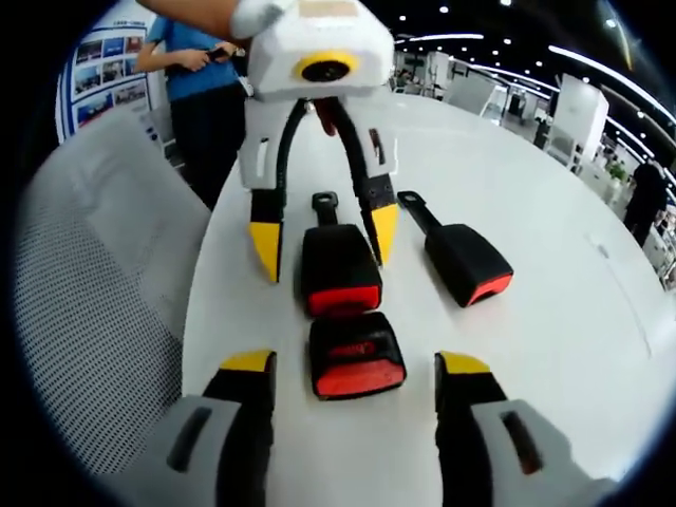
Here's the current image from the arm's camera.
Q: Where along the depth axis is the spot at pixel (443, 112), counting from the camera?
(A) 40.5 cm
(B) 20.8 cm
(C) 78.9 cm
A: (C) 78.9 cm
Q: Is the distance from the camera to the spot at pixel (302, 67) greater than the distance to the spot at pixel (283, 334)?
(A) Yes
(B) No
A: (B) No
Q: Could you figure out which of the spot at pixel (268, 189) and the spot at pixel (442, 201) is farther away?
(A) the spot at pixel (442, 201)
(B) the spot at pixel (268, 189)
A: (A) the spot at pixel (442, 201)
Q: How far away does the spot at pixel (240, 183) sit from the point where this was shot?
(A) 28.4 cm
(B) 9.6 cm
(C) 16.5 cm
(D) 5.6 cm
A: (A) 28.4 cm
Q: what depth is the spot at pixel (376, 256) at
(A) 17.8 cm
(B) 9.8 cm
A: (A) 17.8 cm
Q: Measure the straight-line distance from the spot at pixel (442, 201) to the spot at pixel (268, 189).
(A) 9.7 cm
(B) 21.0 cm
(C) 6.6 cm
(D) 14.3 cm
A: (B) 21.0 cm
